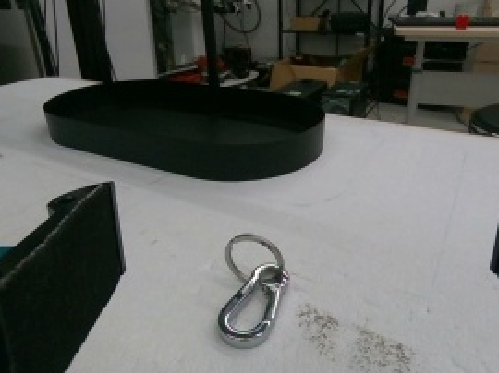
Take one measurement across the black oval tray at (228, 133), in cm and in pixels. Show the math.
True span ≈ 25.4 cm
Opposite edges: (45, 115), (321, 144)
Span in the image = sqrt((321 - 45)^2 + (144 - 115)^2) = 278 px
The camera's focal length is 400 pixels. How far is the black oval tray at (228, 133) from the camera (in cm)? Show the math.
Distance = focal length * true span / span in the image = 400 * 25.4 / 278 = 36.5 cm
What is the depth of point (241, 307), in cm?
18.3
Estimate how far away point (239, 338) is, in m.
0.16
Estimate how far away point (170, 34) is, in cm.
309.5
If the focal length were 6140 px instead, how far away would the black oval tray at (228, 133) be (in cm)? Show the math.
Distance = focal length * true span / span in the image = 6140 * 25.4 / 278 = 561.0 cm
